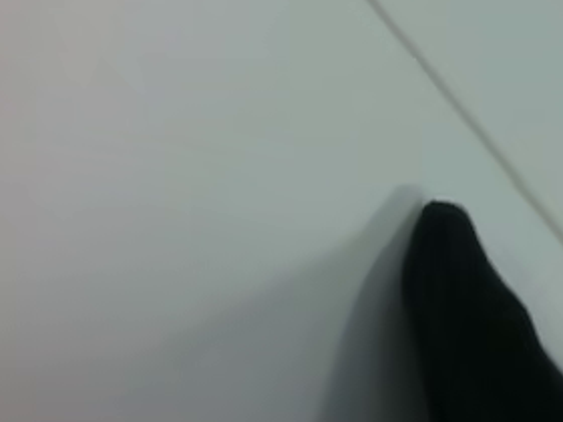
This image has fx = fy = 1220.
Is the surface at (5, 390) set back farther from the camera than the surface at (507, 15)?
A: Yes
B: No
B: No
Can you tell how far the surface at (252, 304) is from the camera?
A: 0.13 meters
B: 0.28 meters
B: 0.28 meters
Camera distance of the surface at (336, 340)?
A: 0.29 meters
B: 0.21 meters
A: 0.29 meters
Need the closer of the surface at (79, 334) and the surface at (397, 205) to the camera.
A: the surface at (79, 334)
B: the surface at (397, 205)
A: the surface at (79, 334)
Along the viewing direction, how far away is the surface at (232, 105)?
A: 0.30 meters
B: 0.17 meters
A: 0.30 meters
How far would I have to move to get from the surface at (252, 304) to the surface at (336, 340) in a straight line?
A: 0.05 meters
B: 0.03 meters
B: 0.03 meters
